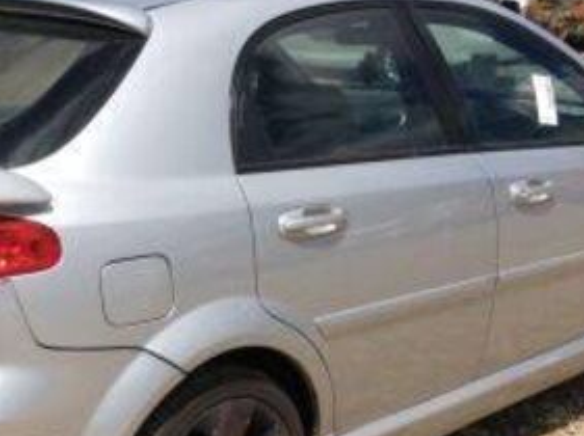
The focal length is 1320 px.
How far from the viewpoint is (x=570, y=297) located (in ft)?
15.1

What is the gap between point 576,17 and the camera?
20.2 m

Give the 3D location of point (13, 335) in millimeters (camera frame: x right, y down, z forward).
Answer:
(-601, 253, 2804)

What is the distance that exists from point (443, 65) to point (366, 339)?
38.1 inches

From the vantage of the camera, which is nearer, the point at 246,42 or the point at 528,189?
the point at 246,42

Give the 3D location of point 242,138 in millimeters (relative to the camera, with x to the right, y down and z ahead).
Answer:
(-128, -205, 3384)

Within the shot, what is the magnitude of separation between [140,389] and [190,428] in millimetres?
258

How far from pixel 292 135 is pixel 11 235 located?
0.98 meters

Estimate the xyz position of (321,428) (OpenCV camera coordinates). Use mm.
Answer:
(79, 581, 3641)

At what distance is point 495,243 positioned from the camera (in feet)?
13.5

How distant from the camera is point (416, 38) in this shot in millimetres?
4112

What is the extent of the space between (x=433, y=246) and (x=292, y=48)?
71 cm

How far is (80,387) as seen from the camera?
291 cm

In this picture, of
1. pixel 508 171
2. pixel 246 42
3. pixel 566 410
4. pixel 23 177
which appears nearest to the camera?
pixel 23 177

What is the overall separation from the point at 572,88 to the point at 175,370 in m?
2.23

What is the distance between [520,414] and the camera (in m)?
5.10

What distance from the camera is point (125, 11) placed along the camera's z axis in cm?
335

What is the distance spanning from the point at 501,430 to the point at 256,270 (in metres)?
1.96

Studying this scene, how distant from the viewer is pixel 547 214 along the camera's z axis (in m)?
4.36

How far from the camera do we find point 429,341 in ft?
13.0

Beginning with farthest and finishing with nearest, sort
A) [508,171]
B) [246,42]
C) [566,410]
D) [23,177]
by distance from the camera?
[566,410] > [508,171] > [246,42] > [23,177]

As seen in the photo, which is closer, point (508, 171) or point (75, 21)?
point (75, 21)

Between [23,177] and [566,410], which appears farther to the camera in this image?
[566,410]
